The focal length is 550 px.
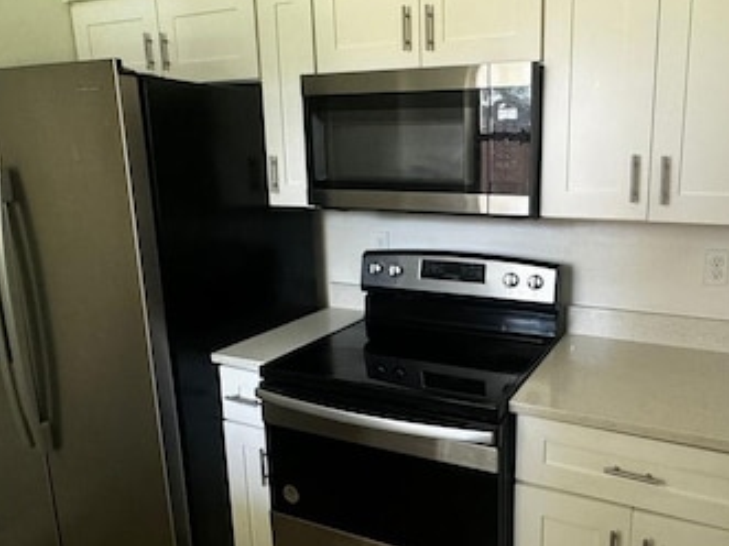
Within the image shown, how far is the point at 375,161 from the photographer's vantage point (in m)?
1.74

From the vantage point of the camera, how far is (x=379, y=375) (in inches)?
62.4

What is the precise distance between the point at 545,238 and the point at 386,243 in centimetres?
64

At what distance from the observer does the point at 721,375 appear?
141cm

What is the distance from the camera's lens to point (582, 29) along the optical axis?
1386 millimetres

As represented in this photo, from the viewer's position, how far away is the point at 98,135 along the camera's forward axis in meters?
1.66

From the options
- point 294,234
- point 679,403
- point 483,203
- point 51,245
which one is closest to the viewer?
point 679,403

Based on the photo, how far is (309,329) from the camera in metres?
2.12

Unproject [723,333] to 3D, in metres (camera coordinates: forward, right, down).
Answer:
(1.57, 1.15, 0.19)

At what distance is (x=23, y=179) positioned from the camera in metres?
1.85

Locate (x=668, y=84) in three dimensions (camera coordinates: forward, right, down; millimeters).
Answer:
(1299, 794, -491)

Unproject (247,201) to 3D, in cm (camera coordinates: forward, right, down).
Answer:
(197, -35, -24)

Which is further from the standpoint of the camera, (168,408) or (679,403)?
(168,408)

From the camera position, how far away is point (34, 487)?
2.17m

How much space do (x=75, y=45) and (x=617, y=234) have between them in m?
2.26

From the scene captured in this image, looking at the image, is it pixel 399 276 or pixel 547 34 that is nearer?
pixel 547 34

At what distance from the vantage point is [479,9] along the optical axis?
152 cm

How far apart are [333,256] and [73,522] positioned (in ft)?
4.09

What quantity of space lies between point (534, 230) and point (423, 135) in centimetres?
53

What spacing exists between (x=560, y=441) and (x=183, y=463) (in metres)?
1.15

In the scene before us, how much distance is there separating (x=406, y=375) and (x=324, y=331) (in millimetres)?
572

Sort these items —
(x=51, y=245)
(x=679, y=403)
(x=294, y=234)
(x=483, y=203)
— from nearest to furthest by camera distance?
(x=679, y=403)
(x=483, y=203)
(x=51, y=245)
(x=294, y=234)

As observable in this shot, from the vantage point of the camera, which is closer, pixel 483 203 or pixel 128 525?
pixel 483 203
